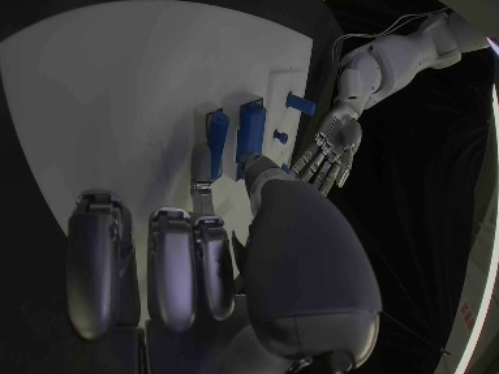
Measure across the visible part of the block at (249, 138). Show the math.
True size ~ 2.4 cm
Opposite edges: (237, 137), (261, 140)
Size in the image = sqrt((261 - 237)**2 + (140 - 137)**2) = 24 px
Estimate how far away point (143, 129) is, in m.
0.106
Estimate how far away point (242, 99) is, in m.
0.178
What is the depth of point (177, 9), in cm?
8.9
